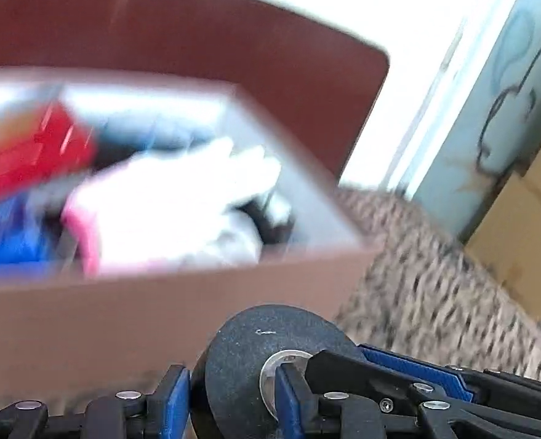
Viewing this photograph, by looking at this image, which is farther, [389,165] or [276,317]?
[389,165]

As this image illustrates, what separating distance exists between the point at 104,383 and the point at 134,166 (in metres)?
0.154

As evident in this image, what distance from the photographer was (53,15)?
0.367m

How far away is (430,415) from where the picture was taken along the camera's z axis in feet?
0.298

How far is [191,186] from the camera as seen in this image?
337 millimetres

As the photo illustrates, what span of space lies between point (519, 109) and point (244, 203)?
3.454 feet

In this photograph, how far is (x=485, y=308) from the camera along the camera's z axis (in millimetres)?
601

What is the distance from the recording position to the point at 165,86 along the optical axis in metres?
0.474

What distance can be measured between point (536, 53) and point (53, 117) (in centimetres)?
113.3

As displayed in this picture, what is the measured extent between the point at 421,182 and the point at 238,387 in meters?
0.950

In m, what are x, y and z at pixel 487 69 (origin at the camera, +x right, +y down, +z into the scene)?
(0.473, -0.335, 0.890)

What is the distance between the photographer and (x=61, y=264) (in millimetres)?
269

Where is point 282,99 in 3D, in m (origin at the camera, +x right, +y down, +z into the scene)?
(0.017, -0.157, 0.587)

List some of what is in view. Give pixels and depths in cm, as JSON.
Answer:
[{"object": "white glove", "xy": [180, 200], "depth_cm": 32.3}, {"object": "open cardboard box", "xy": [124, 323], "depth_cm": 25.3}, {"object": "brown board", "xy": [32, 15], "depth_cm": 35.4}]

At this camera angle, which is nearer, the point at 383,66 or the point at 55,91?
the point at 55,91

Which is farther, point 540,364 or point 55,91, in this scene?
point 540,364

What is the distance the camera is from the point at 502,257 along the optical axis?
1.252 meters

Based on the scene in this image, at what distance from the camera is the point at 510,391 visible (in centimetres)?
16.0
